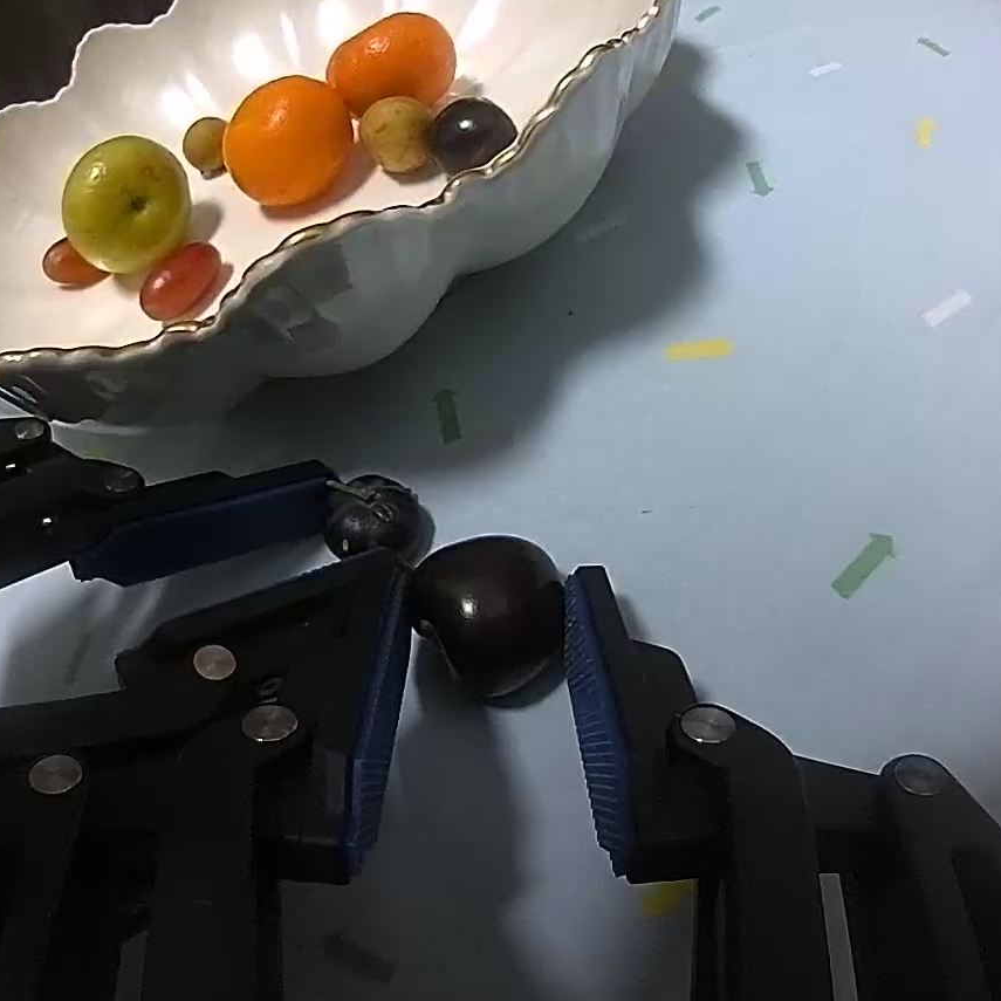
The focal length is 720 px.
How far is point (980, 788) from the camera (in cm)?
8.5
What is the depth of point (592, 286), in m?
0.183
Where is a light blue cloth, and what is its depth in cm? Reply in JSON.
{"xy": [744, 371], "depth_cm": 15.2}
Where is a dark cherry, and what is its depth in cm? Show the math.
Pixel: (489, 598)
Edge pixels: (442, 548), (545, 665)
Size in pixels = √((545 − 442)² + (665 − 548)²) = 156 px
Actual size ≈ 2.7 cm
Depth = focal length × actual size ÷ size in pixels = 720 × 2.7 ÷ 156 = 12.5 cm
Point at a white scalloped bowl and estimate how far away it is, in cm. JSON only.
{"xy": [555, 1], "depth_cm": 22.7}
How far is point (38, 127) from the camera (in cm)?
26.3
